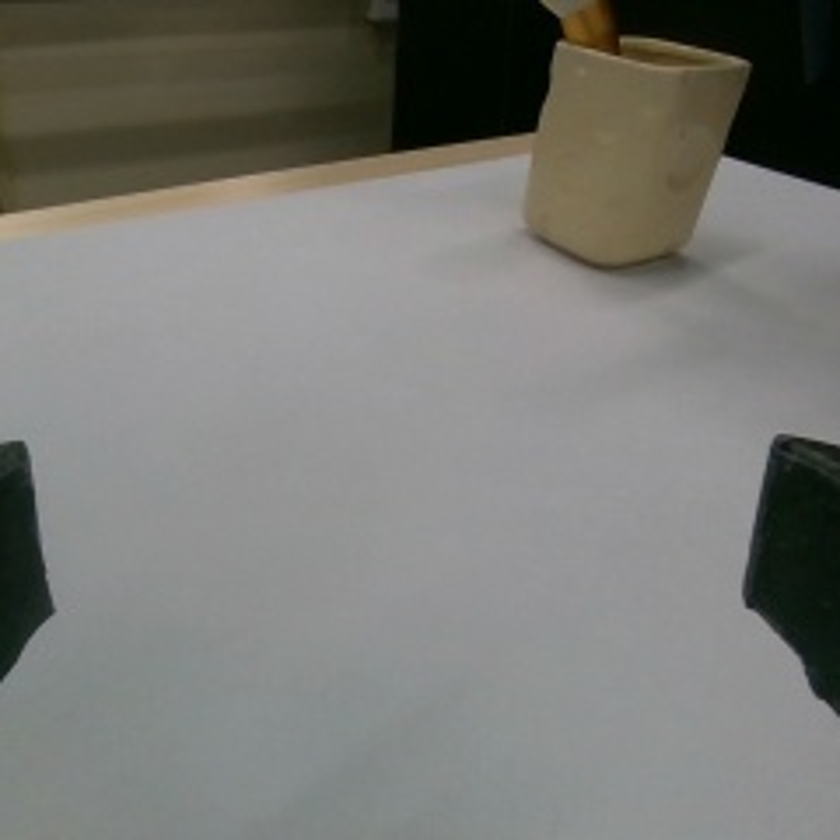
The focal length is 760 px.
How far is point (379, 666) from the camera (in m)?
0.202
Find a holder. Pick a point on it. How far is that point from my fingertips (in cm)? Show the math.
Where the fingertips would meet: pixel (388, 464), depth ≈ 11.2 cm
Holder: pixel (631, 148), depth ≈ 38.7 cm
Forward = object depth − fingertip depth = 38.7 − 11.2 = 27.5 cm
Right of the fingertips ≈ 15.1 cm
Down from the fingertips ≈ -14.6 cm
Distance = √(forward² + right² + down²) = √(27.5² + 15.1² + (-14.6)²) = 34.6 cm
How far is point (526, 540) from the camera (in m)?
0.245
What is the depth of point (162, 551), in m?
0.232
